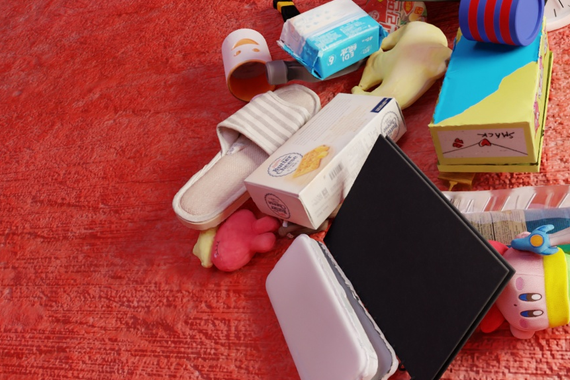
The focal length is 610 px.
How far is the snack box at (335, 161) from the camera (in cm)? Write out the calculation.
Endpoints: (266, 214), (391, 97)
Physical size ≈ 22.4 cm
Apparent size = √((391 - 266)² + (214 - 97)²) = 171 px
Distance = focal length · physical size / apparent size = 610 · 22.4 / 171 = 79.9 cm
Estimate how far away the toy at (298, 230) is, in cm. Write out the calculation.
Endpoints: (277, 233), (337, 213)
Physical size ≈ 8.1 cm
Apparent size = √((337 - 277)² + (233 - 213)²) = 63 px
Distance = focal length · physical size / apparent size = 610 · 8.1 / 63 = 78.4 cm
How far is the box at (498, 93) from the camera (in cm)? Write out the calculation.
Endpoints: (459, 29), (459, 171)
Physical size ≈ 17.7 cm
Apparent size = 171 - 29 = 142 px
Distance = focal length · physical size / apparent size = 610 · 17.7 / 142 = 76.0 cm
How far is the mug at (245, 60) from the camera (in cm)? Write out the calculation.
Endpoints: (240, 28), (249, 100)
Physical size ≈ 12.2 cm
Apparent size = √((249 - 240)² + (100 - 28)²) = 73 px
Distance = focal length · physical size / apparent size = 610 · 12.2 / 73 = 101.9 cm
